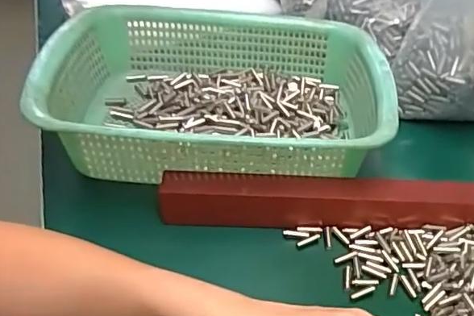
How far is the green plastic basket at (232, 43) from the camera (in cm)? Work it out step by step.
Endpoints: (20, 98), (396, 98)
Physical size ≈ 35.6 cm
Size in pixels = 396 - 20 = 376 px
Focal length ≈ 520 px
Depth = focal length * physical size / size in pixels = 520 * 35.6 / 376 = 49.2 cm
